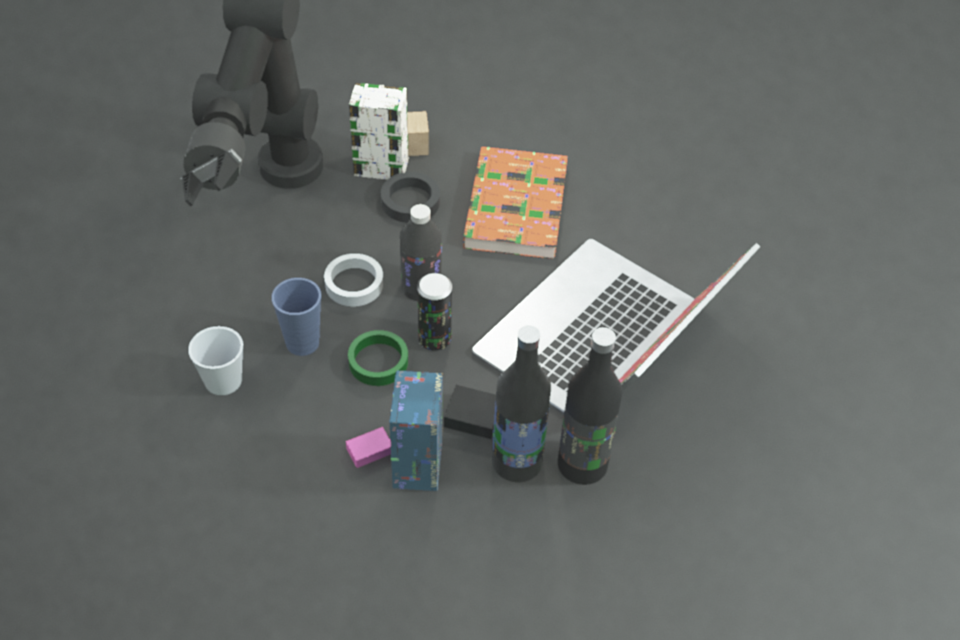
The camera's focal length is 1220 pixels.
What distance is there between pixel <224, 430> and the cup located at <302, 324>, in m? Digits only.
0.20

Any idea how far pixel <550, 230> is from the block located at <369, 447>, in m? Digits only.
0.53

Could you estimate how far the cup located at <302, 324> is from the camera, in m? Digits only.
1.87

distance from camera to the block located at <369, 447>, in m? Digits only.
1.81

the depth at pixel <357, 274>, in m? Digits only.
2.05

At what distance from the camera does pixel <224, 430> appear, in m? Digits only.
1.84

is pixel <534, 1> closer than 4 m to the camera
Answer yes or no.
Yes

